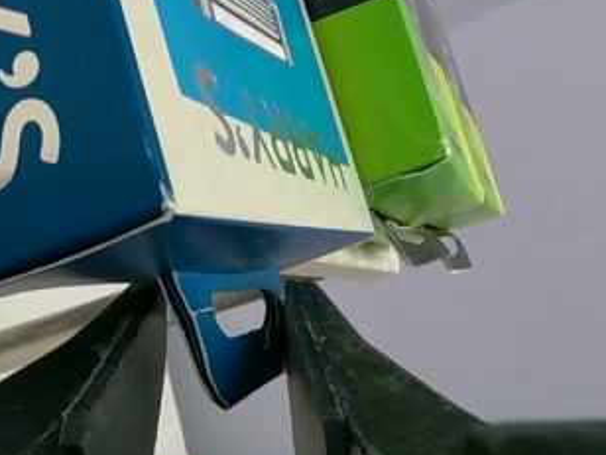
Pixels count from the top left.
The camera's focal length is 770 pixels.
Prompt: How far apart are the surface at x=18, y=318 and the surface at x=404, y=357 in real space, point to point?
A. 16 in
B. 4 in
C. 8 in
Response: A.

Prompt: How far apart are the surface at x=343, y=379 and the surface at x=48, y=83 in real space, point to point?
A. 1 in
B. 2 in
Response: B.

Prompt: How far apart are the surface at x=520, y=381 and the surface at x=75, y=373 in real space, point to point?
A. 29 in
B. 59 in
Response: A.

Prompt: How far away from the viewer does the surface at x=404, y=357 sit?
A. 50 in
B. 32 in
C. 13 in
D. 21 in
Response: B.

